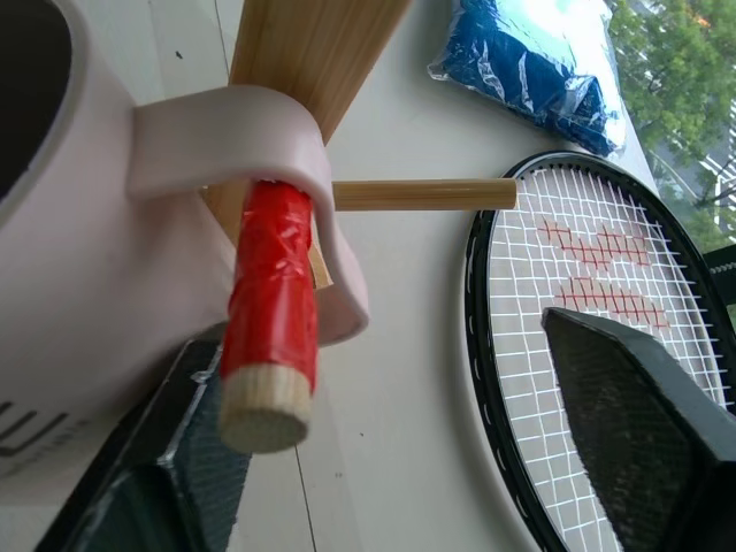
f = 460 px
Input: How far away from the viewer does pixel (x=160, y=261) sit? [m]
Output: I'd say 0.070 m.
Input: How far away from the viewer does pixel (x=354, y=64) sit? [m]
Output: I'd say 0.075 m.
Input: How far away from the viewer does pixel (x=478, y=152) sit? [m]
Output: I'd say 0.323 m.
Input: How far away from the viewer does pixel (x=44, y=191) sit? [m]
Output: I'd say 0.054 m.
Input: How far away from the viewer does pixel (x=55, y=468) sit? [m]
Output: I'd say 0.067 m.
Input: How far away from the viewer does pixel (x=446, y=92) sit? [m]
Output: I'd say 0.330 m.
